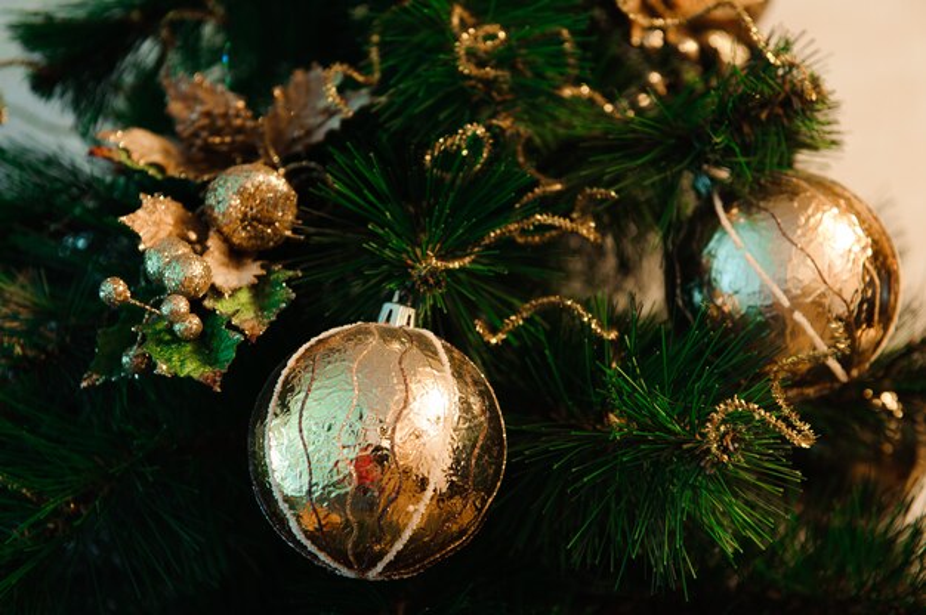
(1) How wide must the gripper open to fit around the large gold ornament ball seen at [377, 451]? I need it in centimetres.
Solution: 7.8 cm.
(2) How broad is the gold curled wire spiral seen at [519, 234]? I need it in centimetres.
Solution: 1.4 cm.
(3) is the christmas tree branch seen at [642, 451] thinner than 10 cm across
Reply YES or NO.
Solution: YES.
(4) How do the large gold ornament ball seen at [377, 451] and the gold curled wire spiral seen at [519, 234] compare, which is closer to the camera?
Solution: The large gold ornament ball.
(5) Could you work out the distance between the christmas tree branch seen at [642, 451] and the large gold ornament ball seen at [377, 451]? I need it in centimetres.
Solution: 8.4 cm.
